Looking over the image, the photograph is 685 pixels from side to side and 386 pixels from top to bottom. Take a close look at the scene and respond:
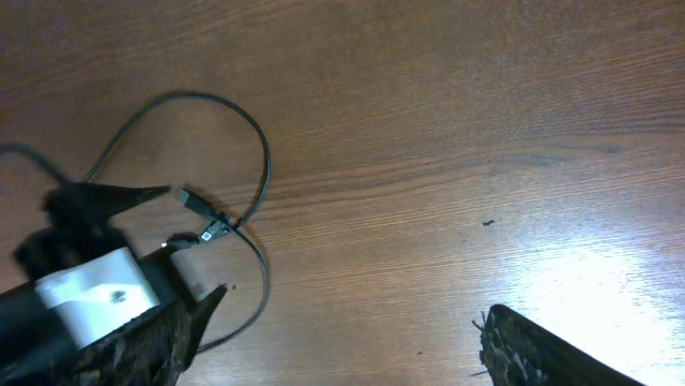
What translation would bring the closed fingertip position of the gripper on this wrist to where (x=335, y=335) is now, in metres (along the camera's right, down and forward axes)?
(-0.004, 0.109, 0.255)

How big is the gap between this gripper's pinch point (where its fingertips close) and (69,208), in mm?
200

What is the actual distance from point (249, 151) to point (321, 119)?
0.246ft

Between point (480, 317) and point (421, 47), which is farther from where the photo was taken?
point (480, 317)

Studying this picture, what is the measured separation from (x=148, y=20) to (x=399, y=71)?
0.236 metres

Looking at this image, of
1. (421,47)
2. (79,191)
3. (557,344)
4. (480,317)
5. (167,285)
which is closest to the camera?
(557,344)

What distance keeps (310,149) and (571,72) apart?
0.723 ft

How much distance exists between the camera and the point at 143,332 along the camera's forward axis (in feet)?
0.240

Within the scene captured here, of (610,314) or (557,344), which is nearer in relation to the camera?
(557,344)

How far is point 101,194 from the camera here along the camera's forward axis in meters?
0.225

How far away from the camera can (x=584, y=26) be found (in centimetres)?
26.4

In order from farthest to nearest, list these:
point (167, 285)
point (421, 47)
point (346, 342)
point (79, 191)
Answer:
point (346, 342), point (421, 47), point (79, 191), point (167, 285)

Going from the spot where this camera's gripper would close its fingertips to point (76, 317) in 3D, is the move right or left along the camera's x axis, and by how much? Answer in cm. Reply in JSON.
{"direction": "left", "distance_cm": 14.0}

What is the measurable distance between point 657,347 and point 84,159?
0.572m

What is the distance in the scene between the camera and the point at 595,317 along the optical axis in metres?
0.306

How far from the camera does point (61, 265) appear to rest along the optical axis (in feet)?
0.648

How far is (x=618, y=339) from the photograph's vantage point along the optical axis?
0.306 meters

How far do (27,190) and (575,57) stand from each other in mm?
546

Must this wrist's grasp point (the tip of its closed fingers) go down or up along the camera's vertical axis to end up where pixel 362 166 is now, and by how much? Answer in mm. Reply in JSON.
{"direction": "up", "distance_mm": 57}

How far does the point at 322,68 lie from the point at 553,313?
301mm

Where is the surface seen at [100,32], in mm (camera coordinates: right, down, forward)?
(-228, -151, 327)

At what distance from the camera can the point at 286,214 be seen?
0.332 m

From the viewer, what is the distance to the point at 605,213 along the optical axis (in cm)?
28.8

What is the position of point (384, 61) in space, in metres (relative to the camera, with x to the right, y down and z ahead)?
(0.038, -0.110, 0.292)

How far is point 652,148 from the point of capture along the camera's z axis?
27.3 centimetres

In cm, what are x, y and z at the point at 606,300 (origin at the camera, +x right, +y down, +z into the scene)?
(23.4, 9.5, 30.1)

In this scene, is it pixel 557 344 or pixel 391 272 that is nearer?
pixel 557 344
